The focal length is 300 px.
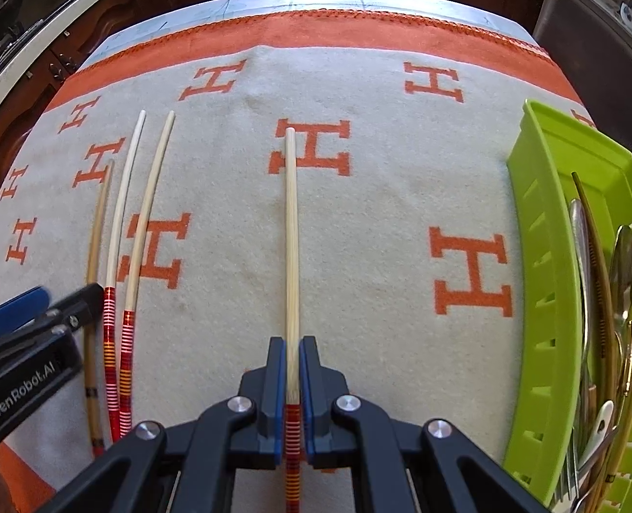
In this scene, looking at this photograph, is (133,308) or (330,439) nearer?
(330,439)

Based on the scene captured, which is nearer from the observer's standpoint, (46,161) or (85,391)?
(85,391)

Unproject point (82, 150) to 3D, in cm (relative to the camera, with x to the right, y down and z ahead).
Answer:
(-20.6, -9.9, 19.4)

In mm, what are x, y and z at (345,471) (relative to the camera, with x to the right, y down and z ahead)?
(15, 96, 108)

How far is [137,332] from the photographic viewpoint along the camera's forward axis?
0.14 metres

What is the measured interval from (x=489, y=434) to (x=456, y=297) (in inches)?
2.84

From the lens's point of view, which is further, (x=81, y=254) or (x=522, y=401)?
(x=81, y=254)

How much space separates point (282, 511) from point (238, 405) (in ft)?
0.27

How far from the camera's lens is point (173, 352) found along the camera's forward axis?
0.13 meters

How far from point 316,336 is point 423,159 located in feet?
0.38

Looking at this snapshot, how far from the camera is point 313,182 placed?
0.522 ft

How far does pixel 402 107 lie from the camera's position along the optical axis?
0.579ft

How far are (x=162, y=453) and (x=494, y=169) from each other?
0.686 ft

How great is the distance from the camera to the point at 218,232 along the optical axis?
15.2 cm

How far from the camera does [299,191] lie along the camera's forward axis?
0.516ft

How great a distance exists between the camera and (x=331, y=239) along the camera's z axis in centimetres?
14.7

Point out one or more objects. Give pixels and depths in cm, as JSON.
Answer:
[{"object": "blanket", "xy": [387, 204], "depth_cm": 15.1}, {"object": "pale chopstick", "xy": [291, 244], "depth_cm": 14.5}]

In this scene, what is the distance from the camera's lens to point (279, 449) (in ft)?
0.21
